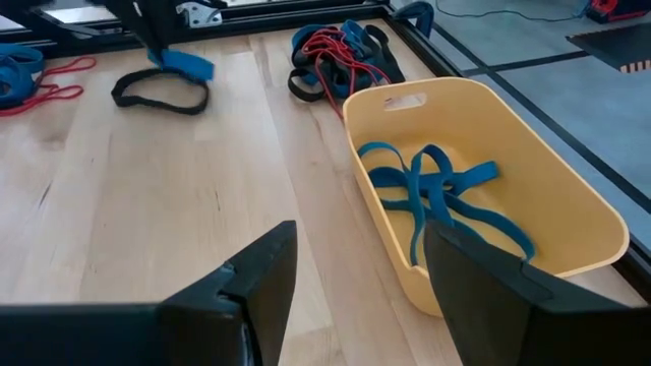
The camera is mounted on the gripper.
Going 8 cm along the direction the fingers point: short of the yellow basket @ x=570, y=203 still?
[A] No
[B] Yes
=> [B] Yes
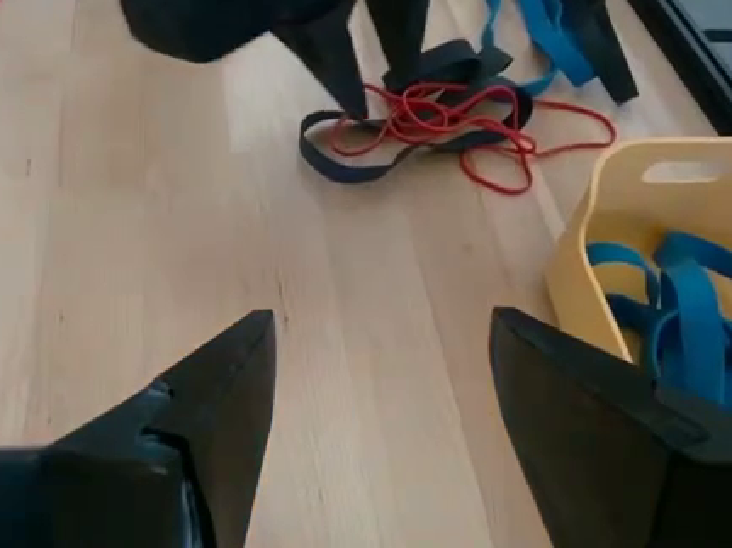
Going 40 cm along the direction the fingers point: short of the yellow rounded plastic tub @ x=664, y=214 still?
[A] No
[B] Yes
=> [A] No
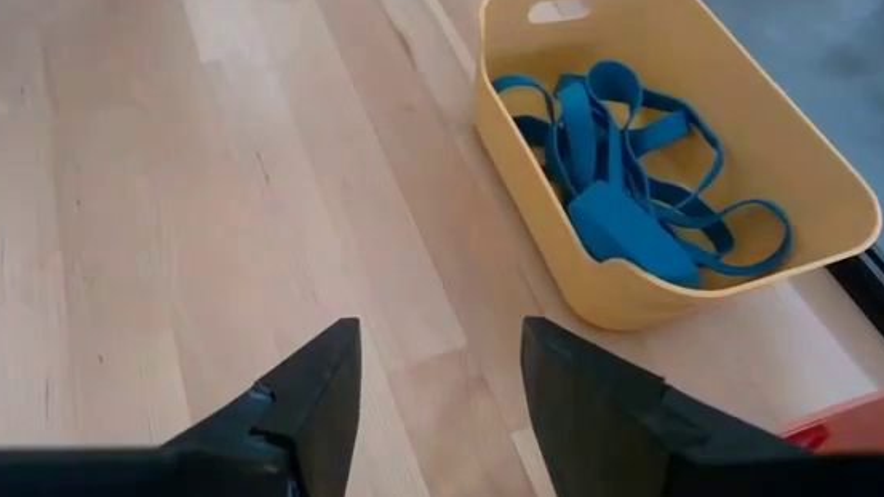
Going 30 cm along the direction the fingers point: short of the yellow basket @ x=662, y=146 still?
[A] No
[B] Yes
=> [A] No
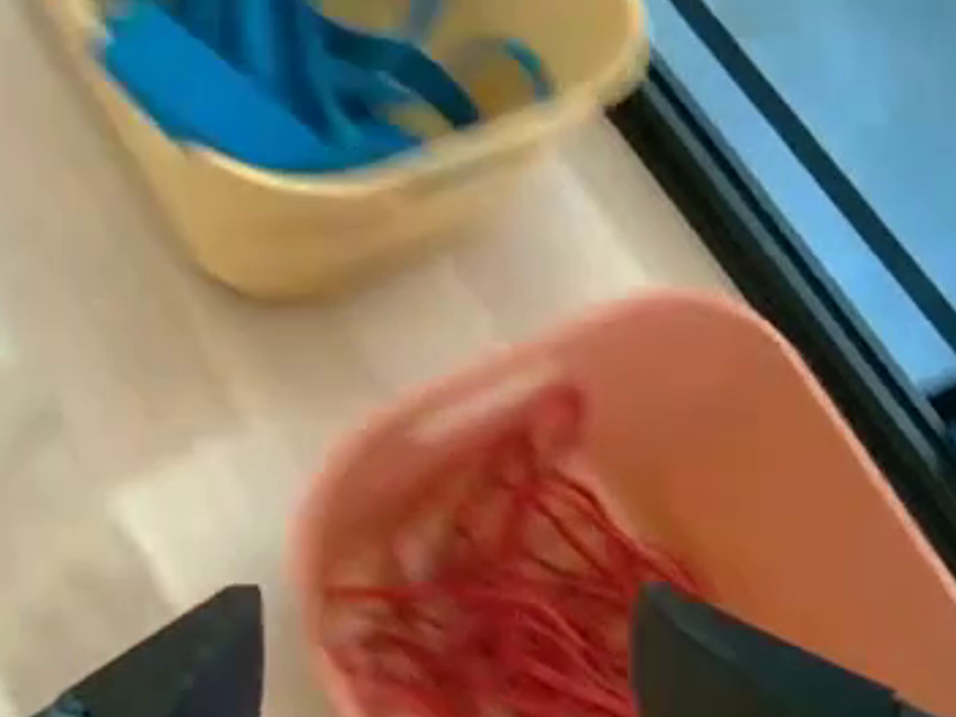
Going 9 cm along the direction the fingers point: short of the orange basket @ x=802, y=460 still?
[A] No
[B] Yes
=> [B] Yes
